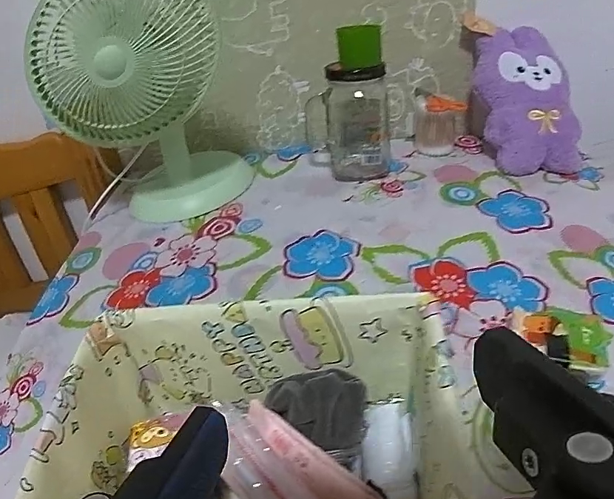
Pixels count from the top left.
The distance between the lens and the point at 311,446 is 214 mm.
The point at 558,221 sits 436 mm from the camera.
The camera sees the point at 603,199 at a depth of 465 mm.
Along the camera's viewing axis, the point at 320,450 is 213 mm out.
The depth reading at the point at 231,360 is 252 mm.
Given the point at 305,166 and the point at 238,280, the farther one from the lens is the point at 305,166.
